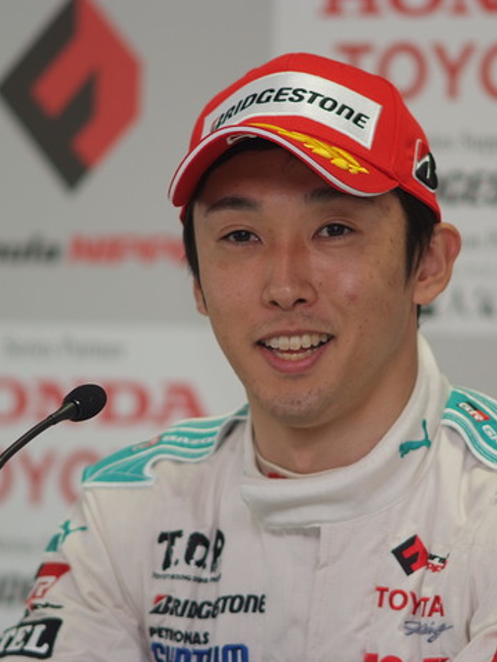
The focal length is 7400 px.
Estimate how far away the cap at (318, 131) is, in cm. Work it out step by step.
Endpoints: (171, 178), (438, 183)
True size ≈ 17.6 cm
Apparent size = √((438 − 171)² + (183 − 178)²) = 267 px
Depth = focal length × true size / apparent size = 7400 × 17.6 / 267 = 487.8 cm
